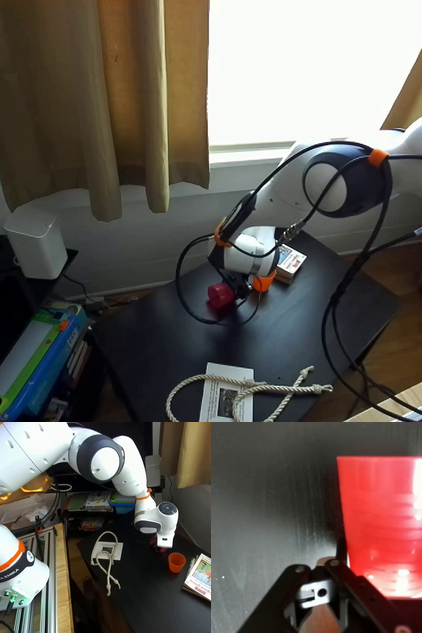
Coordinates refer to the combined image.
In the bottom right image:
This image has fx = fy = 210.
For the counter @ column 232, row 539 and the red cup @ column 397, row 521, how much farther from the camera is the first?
about 7.1 centimeters
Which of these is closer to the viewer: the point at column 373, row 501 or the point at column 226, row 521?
the point at column 373, row 501
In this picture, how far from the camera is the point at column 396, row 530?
about 11.4 centimeters
